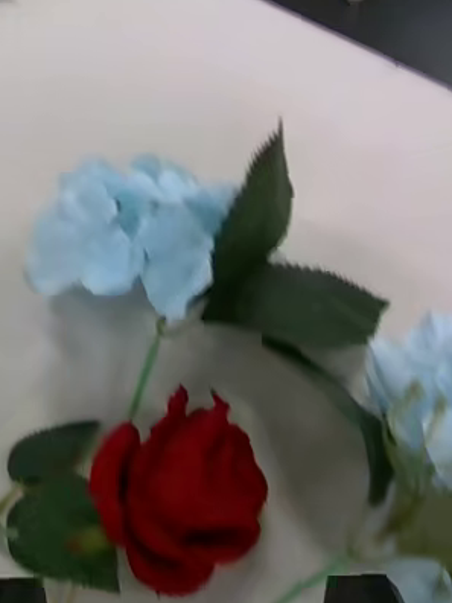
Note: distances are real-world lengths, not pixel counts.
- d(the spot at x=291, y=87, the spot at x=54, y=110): 19.1 cm
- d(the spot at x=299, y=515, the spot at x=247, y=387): 7.6 cm
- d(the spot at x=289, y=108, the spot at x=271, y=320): 19.7 cm
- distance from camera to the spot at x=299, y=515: 31.7 cm
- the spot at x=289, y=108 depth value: 46.6 cm
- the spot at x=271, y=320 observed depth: 35.3 cm
